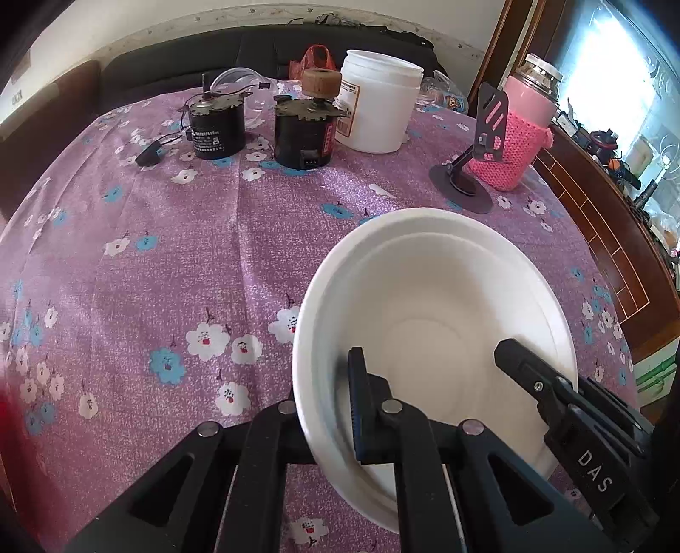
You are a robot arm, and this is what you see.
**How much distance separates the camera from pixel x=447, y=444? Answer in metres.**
approximately 0.065 metres

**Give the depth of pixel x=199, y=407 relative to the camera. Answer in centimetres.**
approximately 11.2 centimetres

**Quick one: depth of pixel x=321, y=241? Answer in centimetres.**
approximately 17.8 centimetres

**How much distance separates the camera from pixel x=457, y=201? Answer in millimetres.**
approximately 239 millimetres

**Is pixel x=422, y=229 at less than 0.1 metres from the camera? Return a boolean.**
false

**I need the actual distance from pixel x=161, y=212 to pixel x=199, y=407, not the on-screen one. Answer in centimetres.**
approximately 15.7 centimetres

